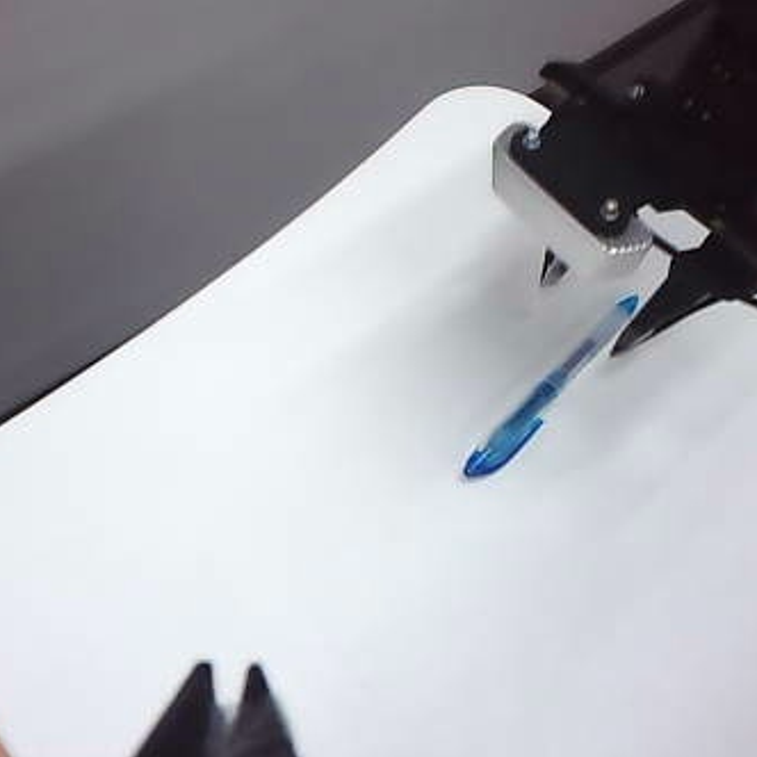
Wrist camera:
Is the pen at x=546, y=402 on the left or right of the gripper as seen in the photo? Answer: right
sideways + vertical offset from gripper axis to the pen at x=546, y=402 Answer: 11.4 centimetres right / 21.4 centimetres down
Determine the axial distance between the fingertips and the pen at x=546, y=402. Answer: about 35.3 centimetres
